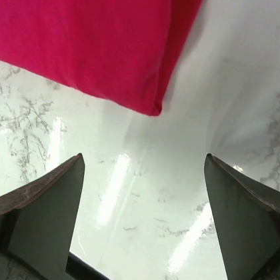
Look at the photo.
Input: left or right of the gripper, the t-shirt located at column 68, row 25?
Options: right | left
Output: left
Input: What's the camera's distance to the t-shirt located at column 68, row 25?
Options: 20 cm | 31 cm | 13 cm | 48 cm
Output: 13 cm
